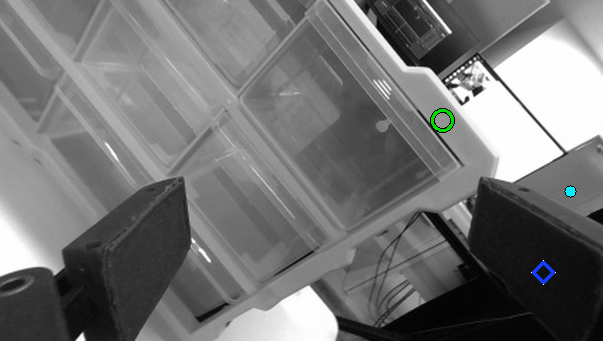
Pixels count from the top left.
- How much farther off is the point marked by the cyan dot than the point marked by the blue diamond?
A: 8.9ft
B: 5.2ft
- A
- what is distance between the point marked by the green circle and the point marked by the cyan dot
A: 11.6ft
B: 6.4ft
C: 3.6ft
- A
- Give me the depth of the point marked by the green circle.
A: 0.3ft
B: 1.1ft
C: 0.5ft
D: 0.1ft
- C
